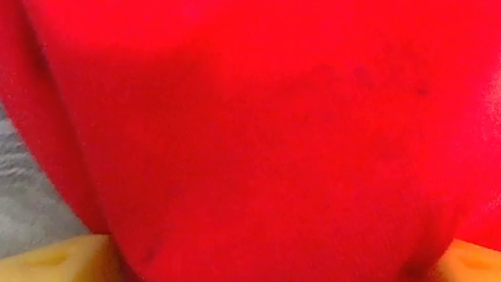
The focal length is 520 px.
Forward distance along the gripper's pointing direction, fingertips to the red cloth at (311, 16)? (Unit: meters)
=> 0.016m
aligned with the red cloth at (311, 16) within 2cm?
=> No
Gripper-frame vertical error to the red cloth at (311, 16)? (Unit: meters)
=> Up 0.041m
